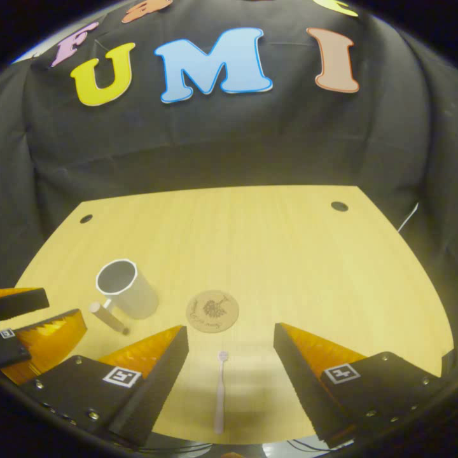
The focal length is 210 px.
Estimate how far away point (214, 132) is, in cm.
56.7
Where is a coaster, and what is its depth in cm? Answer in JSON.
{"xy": [212, 309], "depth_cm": 33.8}
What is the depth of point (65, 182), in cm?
75.0
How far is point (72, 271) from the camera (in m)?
0.44
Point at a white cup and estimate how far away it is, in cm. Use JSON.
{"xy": [130, 298], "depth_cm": 28.0}
